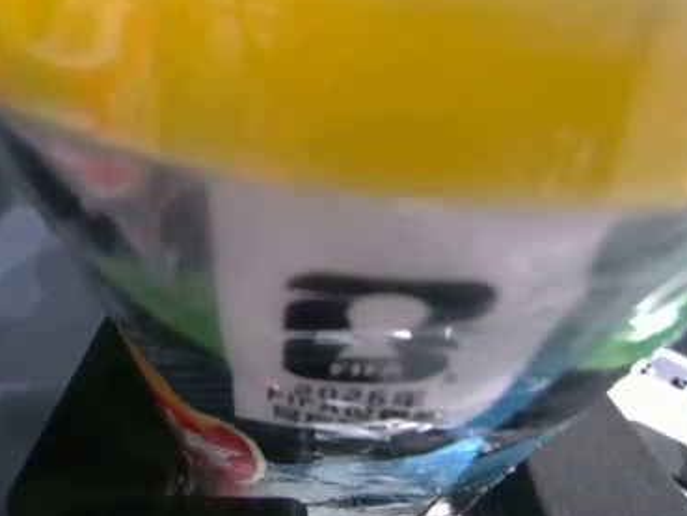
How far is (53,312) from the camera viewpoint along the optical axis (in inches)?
9.32

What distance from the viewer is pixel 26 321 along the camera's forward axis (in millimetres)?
233

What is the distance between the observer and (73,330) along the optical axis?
0.23m

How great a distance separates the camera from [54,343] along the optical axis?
23.1cm
